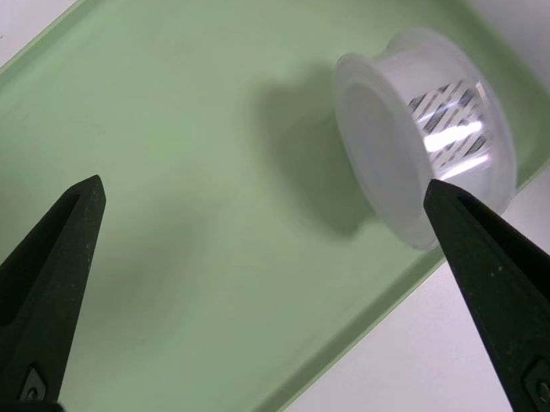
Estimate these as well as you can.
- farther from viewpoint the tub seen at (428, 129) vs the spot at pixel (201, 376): The spot at pixel (201, 376).
